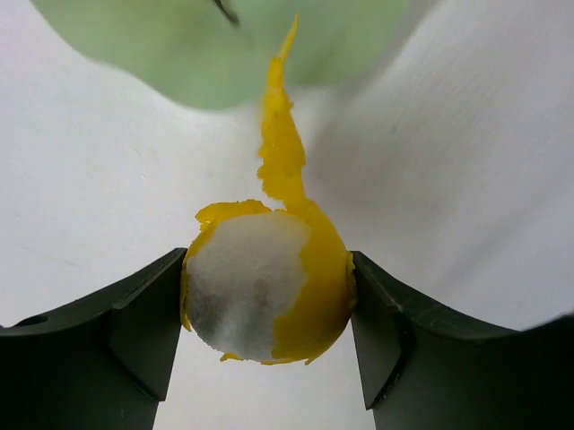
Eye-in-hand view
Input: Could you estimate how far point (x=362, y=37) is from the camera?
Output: 212 mm.
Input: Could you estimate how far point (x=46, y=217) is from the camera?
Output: 294 mm.
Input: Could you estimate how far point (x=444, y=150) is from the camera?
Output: 236 mm.
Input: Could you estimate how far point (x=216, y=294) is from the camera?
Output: 114 mm.
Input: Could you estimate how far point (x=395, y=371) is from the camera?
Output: 84 mm.
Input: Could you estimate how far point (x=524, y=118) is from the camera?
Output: 222 mm.
